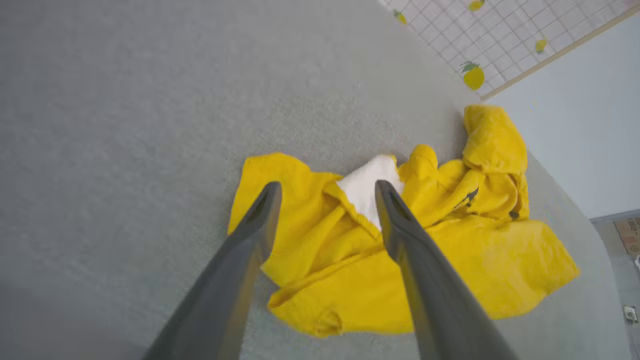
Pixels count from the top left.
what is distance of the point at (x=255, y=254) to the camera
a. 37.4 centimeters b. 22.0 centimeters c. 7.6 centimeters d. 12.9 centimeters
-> c
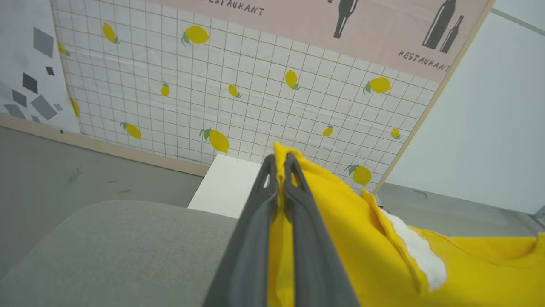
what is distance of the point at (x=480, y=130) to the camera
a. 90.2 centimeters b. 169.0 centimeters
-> a
